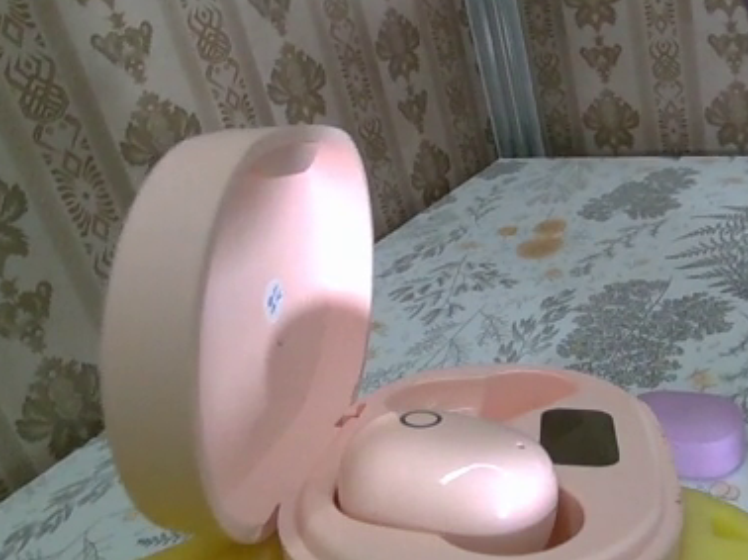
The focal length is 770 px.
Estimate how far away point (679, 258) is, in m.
0.57
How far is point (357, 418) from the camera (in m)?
0.09
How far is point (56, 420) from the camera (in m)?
0.51
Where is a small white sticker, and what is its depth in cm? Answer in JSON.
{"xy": [274, 299], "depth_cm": 9.0}
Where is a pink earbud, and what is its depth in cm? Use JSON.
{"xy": [454, 475], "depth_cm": 6.9}
